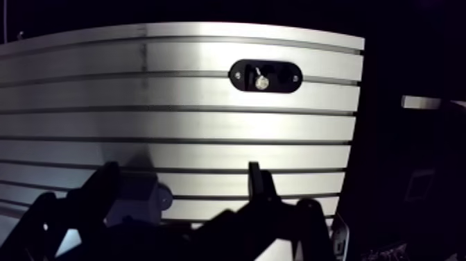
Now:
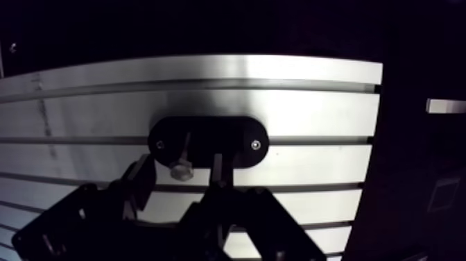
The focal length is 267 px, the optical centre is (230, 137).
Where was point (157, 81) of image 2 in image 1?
[236, 38]
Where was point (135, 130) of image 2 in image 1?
[218, 67]
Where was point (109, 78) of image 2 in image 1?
[205, 32]
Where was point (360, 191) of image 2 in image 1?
[354, 119]
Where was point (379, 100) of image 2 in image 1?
[363, 60]
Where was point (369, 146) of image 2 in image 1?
[358, 88]
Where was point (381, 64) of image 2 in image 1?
[364, 38]
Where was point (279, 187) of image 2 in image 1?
[305, 109]
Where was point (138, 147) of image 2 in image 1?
[218, 79]
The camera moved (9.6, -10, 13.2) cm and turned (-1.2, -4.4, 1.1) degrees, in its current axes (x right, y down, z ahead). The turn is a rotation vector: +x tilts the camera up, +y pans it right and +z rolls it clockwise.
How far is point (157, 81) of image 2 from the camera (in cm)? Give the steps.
Same point in image 1: (236, 38)
Lens distortion: too large to triangulate
Estimated depth ~ 22.1 cm
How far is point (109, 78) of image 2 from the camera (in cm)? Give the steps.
Same point in image 1: (205, 32)
Lens distortion: too large to triangulate
Estimated depth ~ 21.4 cm
